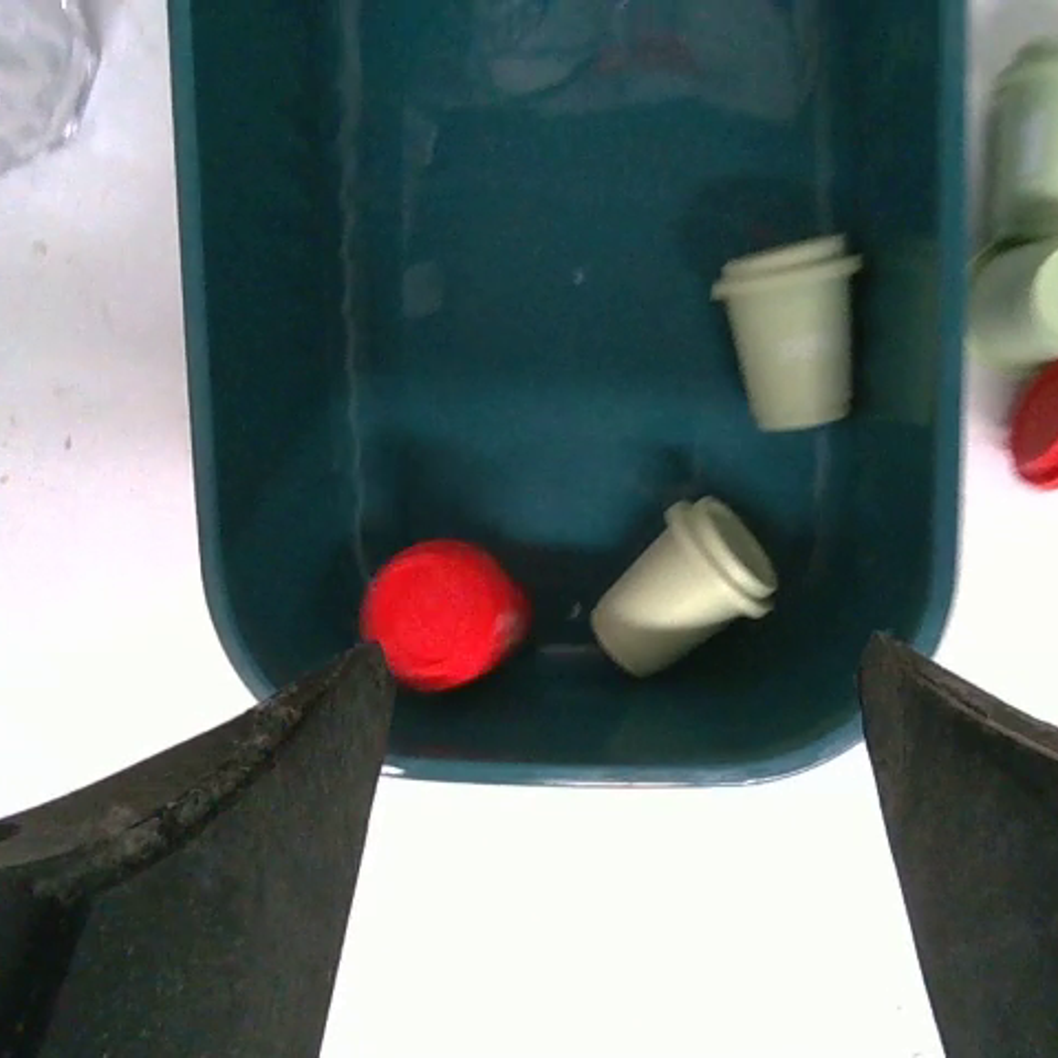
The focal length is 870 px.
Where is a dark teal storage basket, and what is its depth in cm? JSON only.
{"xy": [455, 258], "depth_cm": 24.3}
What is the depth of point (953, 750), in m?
0.101
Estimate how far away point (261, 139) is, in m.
0.212
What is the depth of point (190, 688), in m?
0.269
